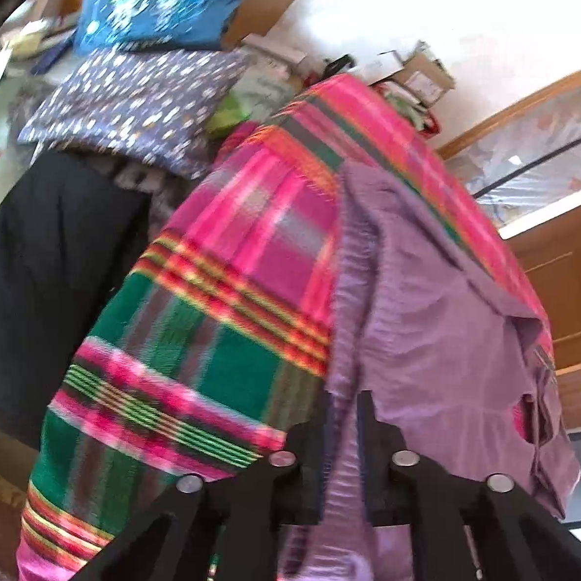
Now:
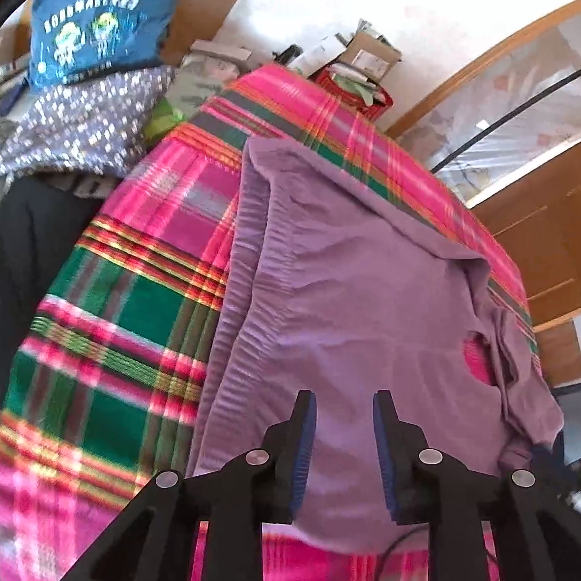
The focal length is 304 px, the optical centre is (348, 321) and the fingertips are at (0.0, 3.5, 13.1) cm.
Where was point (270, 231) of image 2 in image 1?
[382, 288]
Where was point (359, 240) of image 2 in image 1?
[446, 297]
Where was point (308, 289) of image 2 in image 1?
[410, 356]
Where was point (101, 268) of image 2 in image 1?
[174, 308]
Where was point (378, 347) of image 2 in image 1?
[458, 414]
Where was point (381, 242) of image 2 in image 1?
[460, 297]
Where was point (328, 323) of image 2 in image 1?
[424, 393]
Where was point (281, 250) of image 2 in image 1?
[390, 310]
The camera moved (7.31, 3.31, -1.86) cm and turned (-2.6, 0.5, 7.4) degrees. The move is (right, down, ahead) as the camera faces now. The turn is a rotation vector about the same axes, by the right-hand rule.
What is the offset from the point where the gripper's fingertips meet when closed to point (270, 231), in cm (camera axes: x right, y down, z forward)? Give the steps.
Match in image 1: (382, 288)
Lens distortion: small
With the camera's turn undone = (382, 288) rotated by (2.6, -0.5, -7.4) degrees = (374, 270)
Parallax in x = 374 - 270 = 104 px
Pixels from centre = 374 - 348 = 26 px
Depth = (focal length * move right - pixels from centre * move ahead) / parallax = (304 * 7.31 - 26 * (-1.86)) / 104 = (2222.24 - (-48.36)) / 104 = 2270.6 / 104 = 21.8 cm
Right of the camera: about -5.9 cm
Down from the camera: about -6.8 cm
From the fingertips = (right, down, depth) - fingertips = (-5.9, -6.8, 21.8) - (0.0, 3.5, 13.1) = (-5.9, -10.3, 8.7) cm
Between the fingers? no
